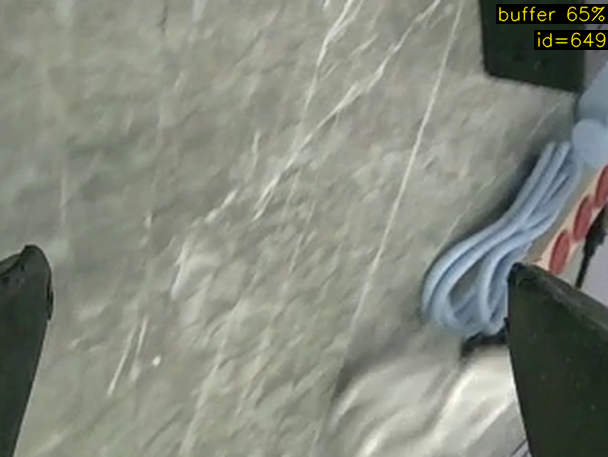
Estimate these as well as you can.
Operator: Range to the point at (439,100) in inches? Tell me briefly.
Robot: About 16.7 inches.
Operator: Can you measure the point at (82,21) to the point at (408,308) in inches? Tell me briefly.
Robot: Just about 11.4 inches.
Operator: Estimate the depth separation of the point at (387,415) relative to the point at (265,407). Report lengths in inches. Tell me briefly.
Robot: 4.5 inches farther.
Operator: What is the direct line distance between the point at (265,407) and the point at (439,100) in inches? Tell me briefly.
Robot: Roughly 7.2 inches in a straight line.
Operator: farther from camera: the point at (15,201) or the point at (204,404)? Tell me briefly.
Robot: The point at (204,404), by depth.
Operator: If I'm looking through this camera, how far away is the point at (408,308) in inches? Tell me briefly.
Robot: 18.4 inches.
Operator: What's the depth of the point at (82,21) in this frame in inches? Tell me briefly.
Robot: 9.0 inches or so.
